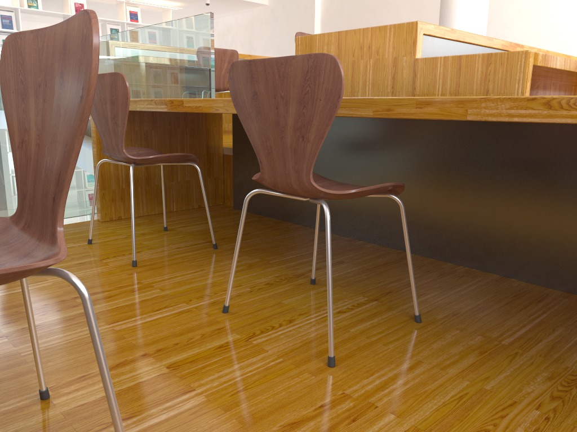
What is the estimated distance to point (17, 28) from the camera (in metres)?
7.35

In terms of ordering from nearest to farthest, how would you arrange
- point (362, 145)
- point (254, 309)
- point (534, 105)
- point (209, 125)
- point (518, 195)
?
1. point (534, 105)
2. point (254, 309)
3. point (518, 195)
4. point (362, 145)
5. point (209, 125)

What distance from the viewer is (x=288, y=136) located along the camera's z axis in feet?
3.84

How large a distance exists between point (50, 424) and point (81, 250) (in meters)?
1.20

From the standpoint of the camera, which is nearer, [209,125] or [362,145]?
[362,145]

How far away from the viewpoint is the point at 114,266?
1829mm

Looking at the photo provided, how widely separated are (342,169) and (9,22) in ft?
23.0

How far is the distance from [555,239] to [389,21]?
20.5 feet

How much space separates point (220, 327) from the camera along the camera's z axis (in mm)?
1341

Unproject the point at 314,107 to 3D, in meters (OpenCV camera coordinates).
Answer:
(0.06, -0.24, 1.09)

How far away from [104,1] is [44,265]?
8919 mm

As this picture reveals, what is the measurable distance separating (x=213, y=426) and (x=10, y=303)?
0.89m

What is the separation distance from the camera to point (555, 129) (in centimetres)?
159

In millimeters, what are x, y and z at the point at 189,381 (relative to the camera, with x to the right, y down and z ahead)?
(-214, 356, 1075)

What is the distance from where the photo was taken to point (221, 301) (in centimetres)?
152

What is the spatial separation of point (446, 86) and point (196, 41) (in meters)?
1.62

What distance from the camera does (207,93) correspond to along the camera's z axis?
9.71ft

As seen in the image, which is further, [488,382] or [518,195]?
[518,195]

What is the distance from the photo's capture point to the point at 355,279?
68.2 inches

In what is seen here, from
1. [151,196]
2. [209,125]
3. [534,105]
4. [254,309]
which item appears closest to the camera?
[534,105]

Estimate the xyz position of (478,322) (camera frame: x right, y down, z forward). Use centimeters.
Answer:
(53, 30, 139)

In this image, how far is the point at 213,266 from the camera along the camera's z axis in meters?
1.84

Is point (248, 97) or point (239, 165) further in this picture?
point (239, 165)
